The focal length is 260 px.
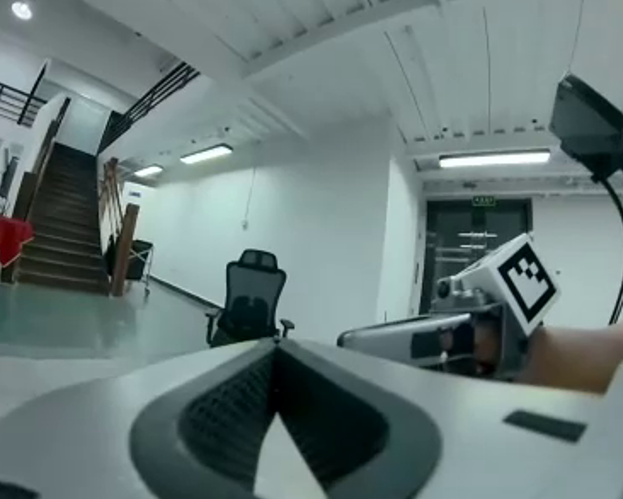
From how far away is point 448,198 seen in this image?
4.452m

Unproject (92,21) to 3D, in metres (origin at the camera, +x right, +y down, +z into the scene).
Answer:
(-5.133, -5.381, 3.323)

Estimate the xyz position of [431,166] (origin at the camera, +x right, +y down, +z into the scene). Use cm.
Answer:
(189.1, -124.8, 372.4)

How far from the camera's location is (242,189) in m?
3.580

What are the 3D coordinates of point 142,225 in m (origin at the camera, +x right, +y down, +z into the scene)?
(-4.038, -0.491, 5.332)

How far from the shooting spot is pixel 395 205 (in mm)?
2708

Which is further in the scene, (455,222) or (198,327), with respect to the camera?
(455,222)

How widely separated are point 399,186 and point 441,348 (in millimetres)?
2880

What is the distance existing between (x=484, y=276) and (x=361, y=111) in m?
2.843

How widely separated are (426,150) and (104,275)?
15.331 ft

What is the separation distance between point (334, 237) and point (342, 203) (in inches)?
14.69

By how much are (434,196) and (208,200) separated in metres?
4.015

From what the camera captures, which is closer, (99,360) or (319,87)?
(99,360)

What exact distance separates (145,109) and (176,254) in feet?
9.395

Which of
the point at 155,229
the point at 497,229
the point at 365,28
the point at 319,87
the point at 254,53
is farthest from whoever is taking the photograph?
the point at 155,229

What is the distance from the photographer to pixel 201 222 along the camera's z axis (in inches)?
158.22

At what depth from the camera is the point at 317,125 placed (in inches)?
116.70

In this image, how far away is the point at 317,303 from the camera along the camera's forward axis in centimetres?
270.2

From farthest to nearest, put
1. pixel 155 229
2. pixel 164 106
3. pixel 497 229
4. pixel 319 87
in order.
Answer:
pixel 155 229 > pixel 497 229 > pixel 164 106 > pixel 319 87

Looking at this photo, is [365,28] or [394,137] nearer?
[365,28]

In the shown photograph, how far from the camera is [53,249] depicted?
250.1cm

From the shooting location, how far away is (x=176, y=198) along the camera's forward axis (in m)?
4.563

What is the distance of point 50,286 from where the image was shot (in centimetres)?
220.3
